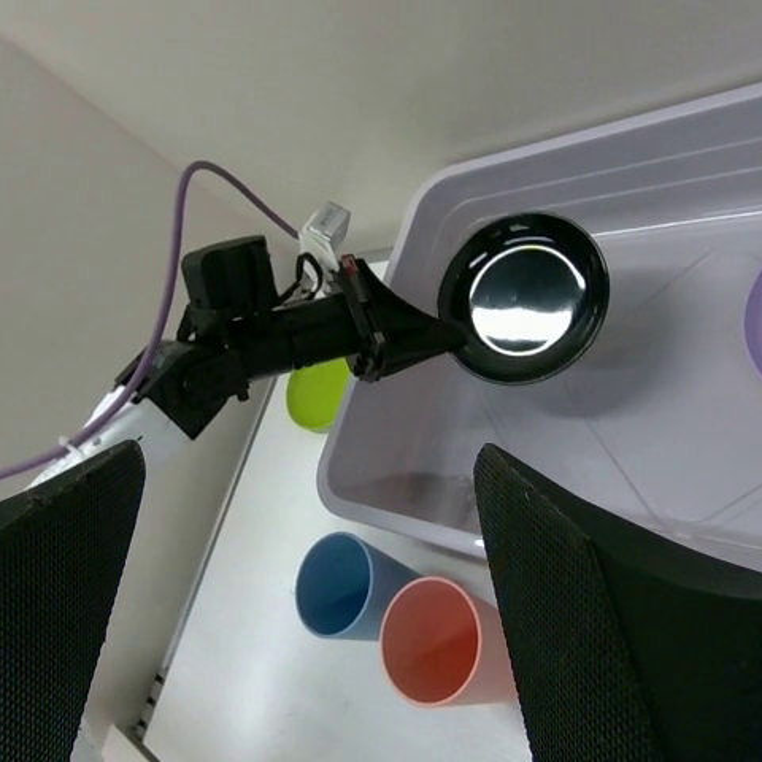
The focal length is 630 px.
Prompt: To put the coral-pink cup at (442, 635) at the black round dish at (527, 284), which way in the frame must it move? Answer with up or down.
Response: Up.

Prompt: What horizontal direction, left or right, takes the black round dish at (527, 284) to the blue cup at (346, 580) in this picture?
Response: Left.

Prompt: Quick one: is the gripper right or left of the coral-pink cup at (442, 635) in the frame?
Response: Left.

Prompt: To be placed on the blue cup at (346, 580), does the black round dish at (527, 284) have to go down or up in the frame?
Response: Down.

